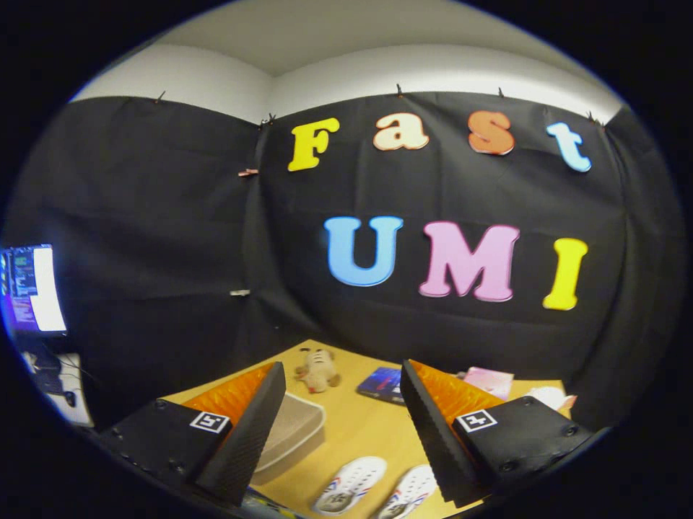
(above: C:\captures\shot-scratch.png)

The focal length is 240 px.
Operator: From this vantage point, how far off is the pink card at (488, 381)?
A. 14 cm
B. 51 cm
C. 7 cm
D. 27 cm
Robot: B
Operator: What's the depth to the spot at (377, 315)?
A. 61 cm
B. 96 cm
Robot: B
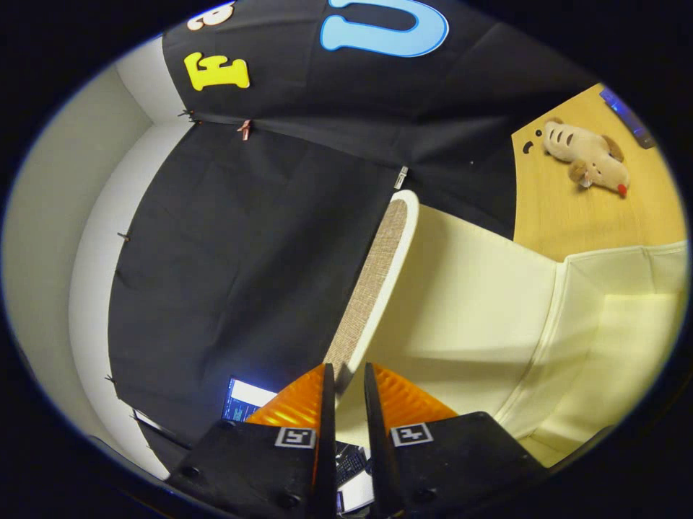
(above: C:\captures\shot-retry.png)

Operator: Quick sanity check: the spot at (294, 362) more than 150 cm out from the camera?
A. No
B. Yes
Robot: A
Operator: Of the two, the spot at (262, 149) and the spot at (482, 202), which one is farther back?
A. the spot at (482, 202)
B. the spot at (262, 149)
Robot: B
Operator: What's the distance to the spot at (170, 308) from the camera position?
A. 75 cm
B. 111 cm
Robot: A
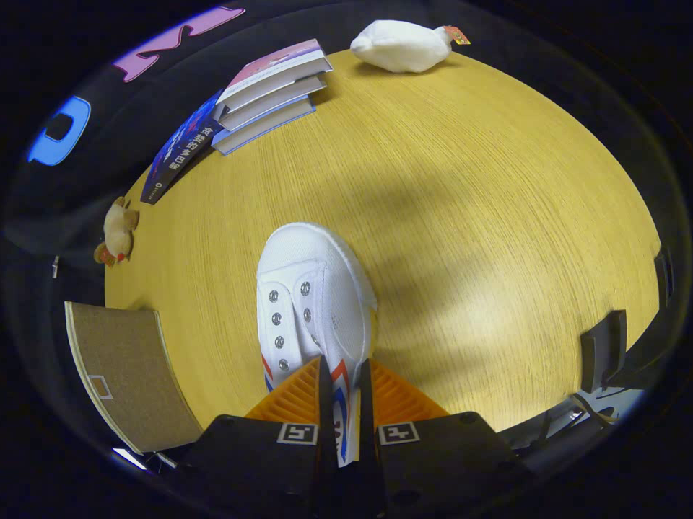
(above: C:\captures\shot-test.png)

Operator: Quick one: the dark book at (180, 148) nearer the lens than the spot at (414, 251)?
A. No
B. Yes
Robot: A
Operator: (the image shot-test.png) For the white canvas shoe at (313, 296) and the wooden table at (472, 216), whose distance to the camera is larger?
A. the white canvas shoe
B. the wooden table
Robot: B
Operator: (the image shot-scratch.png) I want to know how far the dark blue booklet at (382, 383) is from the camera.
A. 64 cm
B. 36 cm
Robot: A
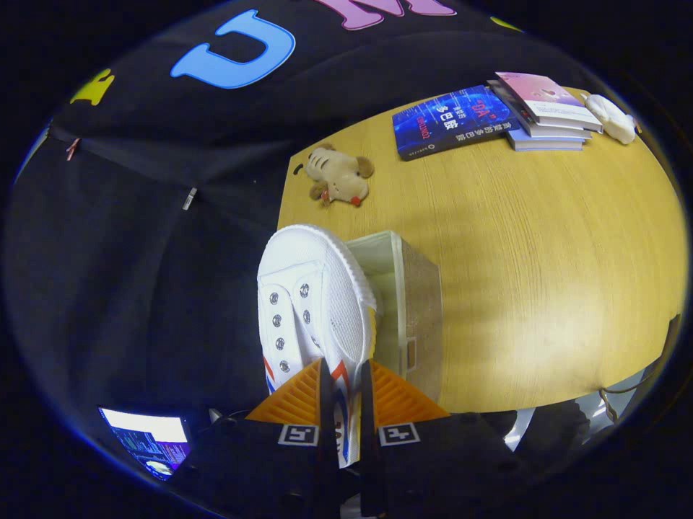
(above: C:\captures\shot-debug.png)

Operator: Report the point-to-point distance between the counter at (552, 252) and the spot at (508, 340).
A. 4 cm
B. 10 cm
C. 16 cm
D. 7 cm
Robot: C
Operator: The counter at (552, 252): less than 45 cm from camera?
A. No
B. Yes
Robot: B
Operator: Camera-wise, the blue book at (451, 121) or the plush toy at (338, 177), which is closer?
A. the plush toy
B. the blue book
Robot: B
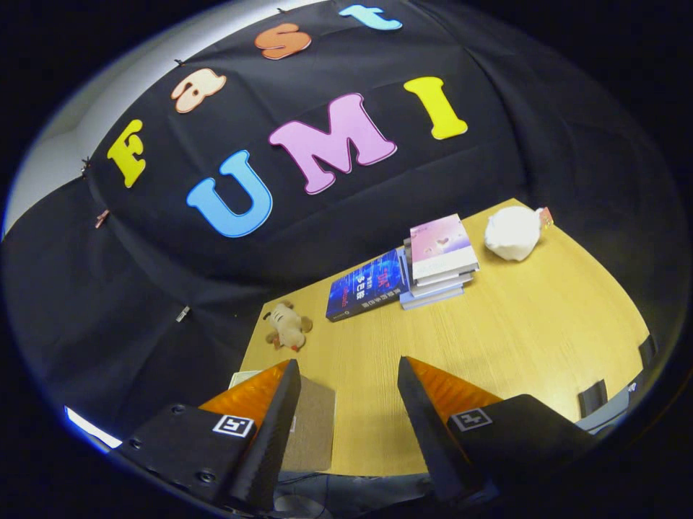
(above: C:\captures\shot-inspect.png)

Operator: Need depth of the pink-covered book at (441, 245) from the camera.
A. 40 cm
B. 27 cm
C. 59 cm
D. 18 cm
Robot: C
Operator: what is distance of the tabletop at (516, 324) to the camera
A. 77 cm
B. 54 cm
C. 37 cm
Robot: C
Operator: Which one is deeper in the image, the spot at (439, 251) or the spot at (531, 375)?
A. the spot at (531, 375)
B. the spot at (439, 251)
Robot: B
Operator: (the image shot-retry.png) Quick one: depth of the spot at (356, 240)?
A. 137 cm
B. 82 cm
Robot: B
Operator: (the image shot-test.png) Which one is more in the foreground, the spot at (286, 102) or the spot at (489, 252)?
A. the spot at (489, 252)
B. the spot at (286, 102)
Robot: A
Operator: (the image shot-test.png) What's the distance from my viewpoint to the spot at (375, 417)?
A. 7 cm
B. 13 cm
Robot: A
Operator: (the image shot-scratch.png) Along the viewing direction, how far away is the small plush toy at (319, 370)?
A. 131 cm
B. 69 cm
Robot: B
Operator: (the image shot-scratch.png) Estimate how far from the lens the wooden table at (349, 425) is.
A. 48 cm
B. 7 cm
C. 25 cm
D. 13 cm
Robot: A
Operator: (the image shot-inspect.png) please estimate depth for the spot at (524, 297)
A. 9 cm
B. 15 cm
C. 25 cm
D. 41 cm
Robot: D
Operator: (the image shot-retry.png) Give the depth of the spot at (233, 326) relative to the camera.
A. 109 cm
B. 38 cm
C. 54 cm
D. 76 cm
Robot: D
